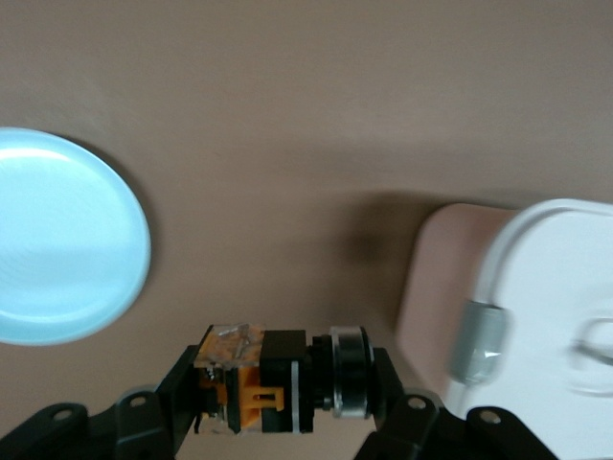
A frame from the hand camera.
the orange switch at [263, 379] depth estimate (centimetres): 12.7
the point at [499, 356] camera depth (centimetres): 28.4
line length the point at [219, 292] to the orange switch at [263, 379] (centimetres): 26.6
